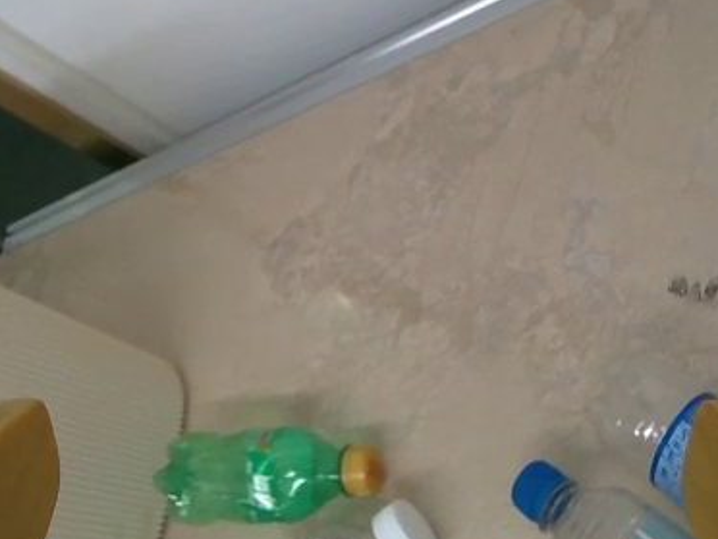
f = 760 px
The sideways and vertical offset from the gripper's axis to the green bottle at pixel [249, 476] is 79 millimetres left and 337 millimetres down.
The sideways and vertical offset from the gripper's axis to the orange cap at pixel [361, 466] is 6 millimetres left and 319 millimetres down.
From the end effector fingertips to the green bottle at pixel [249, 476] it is 447 millimetres.
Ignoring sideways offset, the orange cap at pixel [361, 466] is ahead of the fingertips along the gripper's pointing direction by 276 millimetres.
